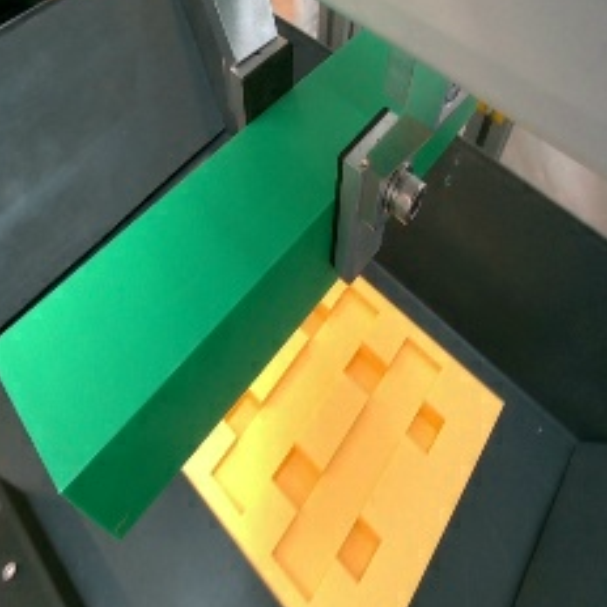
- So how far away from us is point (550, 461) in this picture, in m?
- Looks like 0.422 m.
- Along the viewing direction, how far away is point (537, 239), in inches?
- I'd say 14.3 in.
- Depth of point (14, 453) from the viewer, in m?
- 0.404 m.
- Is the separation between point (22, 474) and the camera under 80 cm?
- yes
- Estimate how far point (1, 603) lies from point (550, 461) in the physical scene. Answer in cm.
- I get 52.6 cm.
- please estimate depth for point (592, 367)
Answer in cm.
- Estimated at 38.1 cm.
